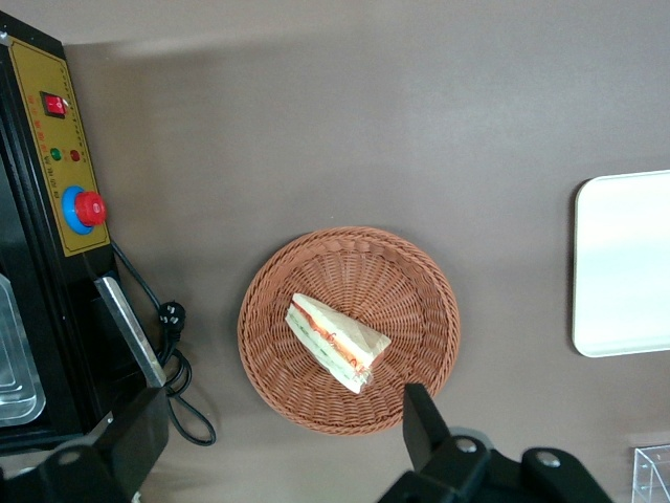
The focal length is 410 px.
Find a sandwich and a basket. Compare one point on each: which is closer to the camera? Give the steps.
Sandwich: at (337, 342), depth ≈ 49.4 cm
Basket: at (407, 283), depth ≈ 56.2 cm
Comparison: 49.4 < 56.2
Closer to the camera: sandwich
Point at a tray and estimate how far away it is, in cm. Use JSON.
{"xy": [627, 261], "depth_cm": 57.4}
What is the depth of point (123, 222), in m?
0.553
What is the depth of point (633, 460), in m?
0.644
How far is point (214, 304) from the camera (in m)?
0.579
